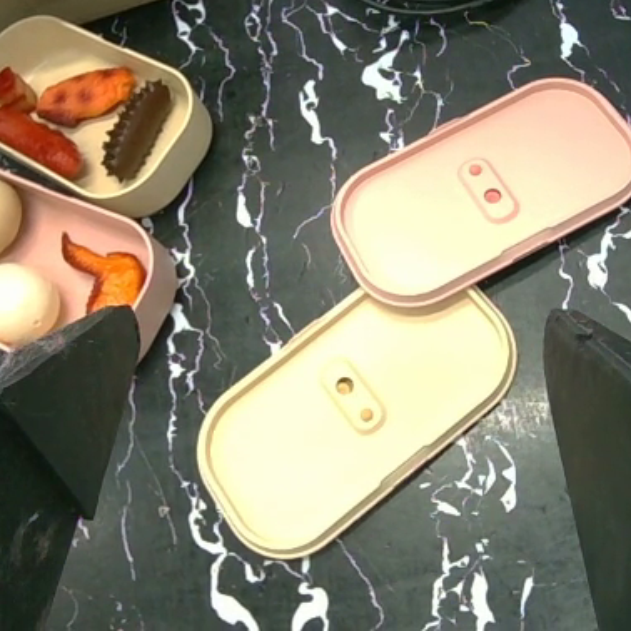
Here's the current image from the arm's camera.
<question>If the white egg at x=14, y=296 were knocked directly away from the pink lid, would it slide toward the left or right edge of the picture?
a: left
b: right</question>
<answer>a</answer>
<question>Which direction should the pink lid be nudged, left or right, to bring it sideways toward the white egg at x=14, y=296 in the picture?
a: right
b: left</question>
<answer>b</answer>
